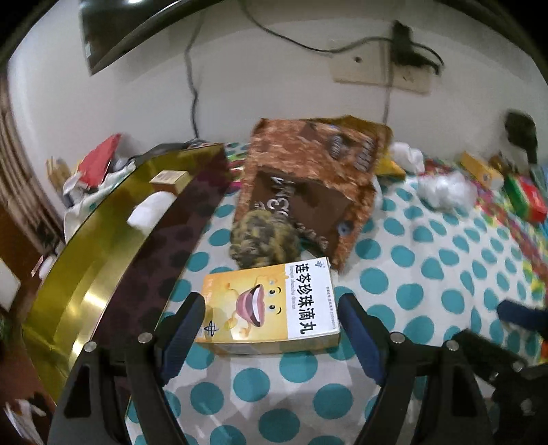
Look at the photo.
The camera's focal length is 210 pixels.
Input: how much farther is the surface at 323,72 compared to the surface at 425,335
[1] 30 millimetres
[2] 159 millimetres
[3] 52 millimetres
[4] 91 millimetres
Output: [2] 159 millimetres
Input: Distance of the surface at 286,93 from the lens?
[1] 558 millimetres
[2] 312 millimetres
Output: [2] 312 millimetres
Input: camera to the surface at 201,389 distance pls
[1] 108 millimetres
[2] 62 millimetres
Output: [1] 108 millimetres
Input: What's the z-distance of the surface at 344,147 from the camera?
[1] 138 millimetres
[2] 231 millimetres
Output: [1] 138 millimetres
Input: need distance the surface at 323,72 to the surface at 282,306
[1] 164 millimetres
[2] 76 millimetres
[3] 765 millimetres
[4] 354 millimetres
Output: [4] 354 millimetres
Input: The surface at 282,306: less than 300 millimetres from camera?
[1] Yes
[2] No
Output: [1] Yes
